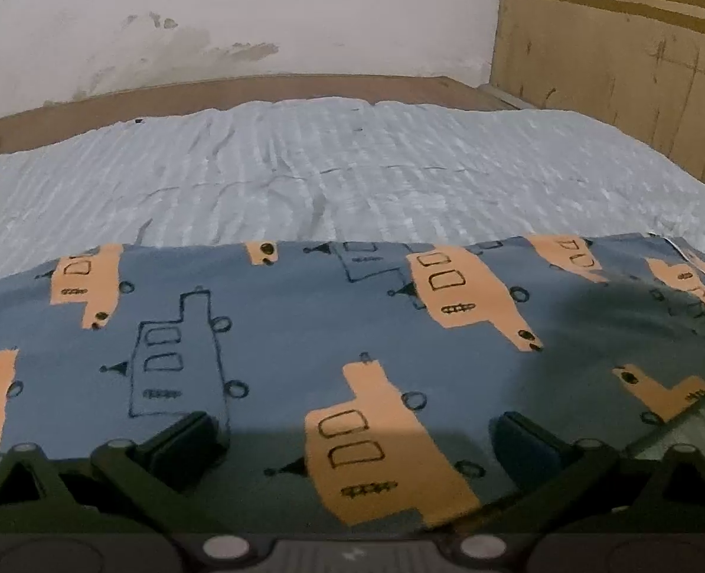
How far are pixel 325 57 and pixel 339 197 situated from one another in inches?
47.72

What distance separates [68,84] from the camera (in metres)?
1.15

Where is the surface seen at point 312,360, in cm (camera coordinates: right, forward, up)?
(-1.7, 18.1, -3.1)

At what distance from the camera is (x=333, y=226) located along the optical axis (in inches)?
11.79

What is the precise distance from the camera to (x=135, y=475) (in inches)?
2.97

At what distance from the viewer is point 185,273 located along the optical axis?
0.22m

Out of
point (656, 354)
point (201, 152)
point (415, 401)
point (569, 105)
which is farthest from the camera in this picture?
point (569, 105)

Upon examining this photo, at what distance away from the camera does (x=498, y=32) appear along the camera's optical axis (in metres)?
1.32

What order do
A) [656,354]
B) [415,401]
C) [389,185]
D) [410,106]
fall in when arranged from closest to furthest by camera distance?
[415,401] → [656,354] → [389,185] → [410,106]

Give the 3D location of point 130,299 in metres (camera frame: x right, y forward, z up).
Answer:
(-0.115, 0.205, -0.005)

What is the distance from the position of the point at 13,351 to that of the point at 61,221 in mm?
193

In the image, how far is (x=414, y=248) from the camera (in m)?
0.25

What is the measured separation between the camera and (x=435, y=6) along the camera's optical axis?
1.27 meters

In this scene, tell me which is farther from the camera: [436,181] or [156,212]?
[436,181]

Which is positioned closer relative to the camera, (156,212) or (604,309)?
(604,309)

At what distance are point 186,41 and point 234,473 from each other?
4.776 feet

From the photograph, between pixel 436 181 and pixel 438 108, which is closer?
pixel 436 181

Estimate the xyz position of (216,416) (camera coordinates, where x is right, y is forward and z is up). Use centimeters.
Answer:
(-5.0, 15.1, -4.8)

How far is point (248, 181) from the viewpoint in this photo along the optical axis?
1.240ft

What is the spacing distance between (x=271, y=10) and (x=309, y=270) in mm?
1331

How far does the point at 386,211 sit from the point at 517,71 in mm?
1258

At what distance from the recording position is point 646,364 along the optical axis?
0.18m

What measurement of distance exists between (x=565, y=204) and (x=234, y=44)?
4.154 ft
